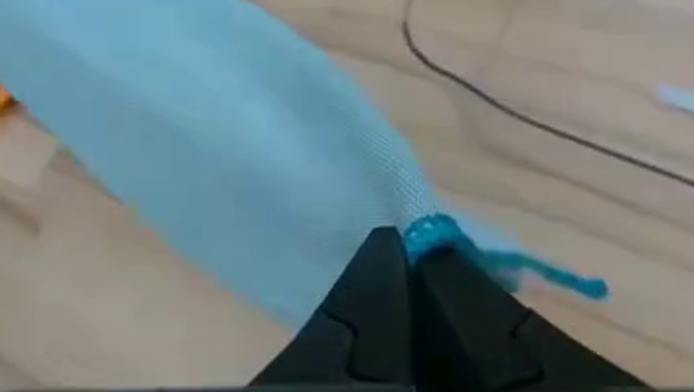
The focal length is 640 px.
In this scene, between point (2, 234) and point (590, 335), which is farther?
point (2, 234)

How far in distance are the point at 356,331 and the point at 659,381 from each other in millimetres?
278

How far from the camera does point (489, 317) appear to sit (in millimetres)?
75

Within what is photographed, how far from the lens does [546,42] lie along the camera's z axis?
0.36 m

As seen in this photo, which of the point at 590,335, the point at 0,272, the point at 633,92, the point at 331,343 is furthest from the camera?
the point at 0,272

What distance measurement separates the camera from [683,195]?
12.57 inches

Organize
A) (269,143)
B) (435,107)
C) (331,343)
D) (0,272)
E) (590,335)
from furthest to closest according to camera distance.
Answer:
(0,272) > (435,107) > (590,335) > (269,143) > (331,343)

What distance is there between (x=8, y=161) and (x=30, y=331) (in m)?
0.13

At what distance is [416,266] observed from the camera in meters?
0.09

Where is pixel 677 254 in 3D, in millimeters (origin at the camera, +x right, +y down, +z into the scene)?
(161, 28, 312)

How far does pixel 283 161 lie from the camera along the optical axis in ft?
0.43

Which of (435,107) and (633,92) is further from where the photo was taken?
(435,107)

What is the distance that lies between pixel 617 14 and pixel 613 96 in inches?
2.02

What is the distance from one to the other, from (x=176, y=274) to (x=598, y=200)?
0.24 meters

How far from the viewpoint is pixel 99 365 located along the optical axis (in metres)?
0.39

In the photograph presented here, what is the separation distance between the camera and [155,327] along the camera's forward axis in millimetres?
384

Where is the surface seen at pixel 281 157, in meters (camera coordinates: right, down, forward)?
(-0.013, -0.008, 0.131)

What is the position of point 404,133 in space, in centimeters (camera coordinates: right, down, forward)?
(3.3, -3.7, 37.5)

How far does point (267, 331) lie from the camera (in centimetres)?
36.3

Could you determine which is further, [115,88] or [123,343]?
[123,343]

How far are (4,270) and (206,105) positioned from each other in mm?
358

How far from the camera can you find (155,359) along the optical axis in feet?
1.24

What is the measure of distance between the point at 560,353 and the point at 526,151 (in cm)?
29.6
